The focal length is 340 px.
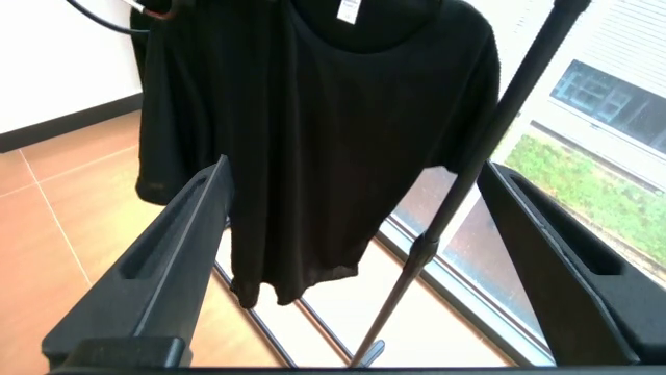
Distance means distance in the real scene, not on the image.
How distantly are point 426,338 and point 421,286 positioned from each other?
0.598ft

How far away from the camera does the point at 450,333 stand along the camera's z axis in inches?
44.68

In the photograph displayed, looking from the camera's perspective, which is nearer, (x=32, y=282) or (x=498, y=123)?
(x=498, y=123)

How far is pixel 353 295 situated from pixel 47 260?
1.058 metres

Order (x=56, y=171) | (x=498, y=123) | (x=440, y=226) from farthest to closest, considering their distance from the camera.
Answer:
(x=56, y=171) > (x=440, y=226) > (x=498, y=123)

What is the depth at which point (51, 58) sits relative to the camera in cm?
141.1

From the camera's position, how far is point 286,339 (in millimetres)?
1062

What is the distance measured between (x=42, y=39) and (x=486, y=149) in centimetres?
178.5

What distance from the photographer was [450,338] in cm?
112.7

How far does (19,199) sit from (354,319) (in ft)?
4.424

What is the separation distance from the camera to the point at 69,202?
4.285ft

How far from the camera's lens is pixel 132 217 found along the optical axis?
1299mm

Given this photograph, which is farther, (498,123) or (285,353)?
(285,353)

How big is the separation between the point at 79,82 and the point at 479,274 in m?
1.922

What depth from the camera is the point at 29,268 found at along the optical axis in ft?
3.672

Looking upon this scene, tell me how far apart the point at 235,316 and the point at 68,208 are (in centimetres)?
80.2

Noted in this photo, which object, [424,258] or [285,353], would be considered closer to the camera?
[424,258]

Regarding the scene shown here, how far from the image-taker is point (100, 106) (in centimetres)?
161.7

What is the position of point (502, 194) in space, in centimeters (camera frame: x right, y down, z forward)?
(6.1, 0.2, 11.7)

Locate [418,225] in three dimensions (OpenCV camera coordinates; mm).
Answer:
(370, 149, 1368)

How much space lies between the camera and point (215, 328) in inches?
41.77

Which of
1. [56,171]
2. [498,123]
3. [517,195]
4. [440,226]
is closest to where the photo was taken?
[517,195]

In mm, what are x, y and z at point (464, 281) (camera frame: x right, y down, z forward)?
(509, 345, 1245)
